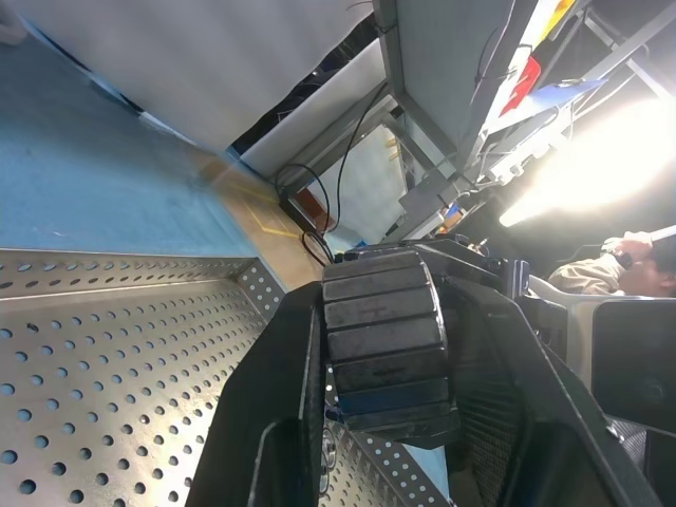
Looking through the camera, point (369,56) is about 92 centimeters away.
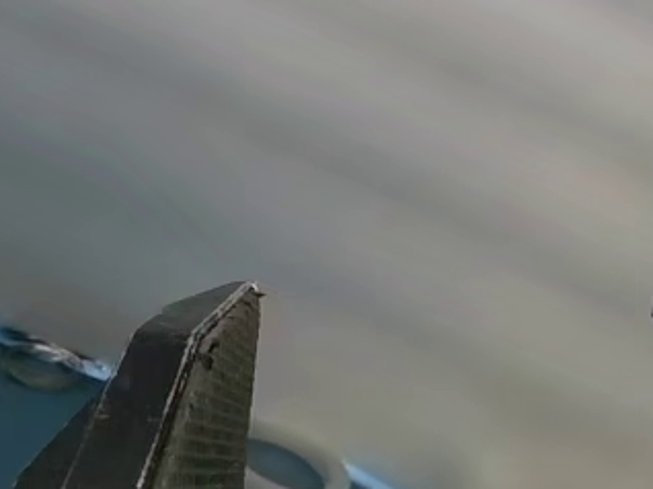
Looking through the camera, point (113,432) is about 7 centimeters away.
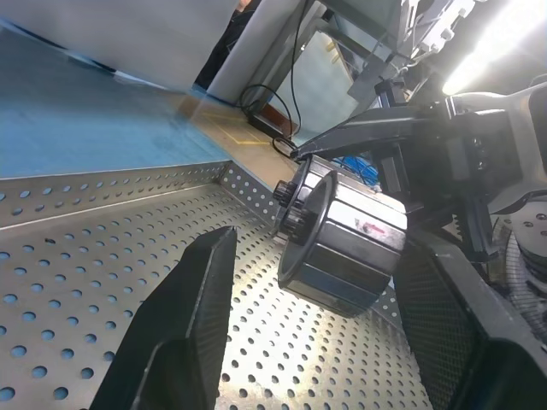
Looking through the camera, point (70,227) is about 24 centimeters away.
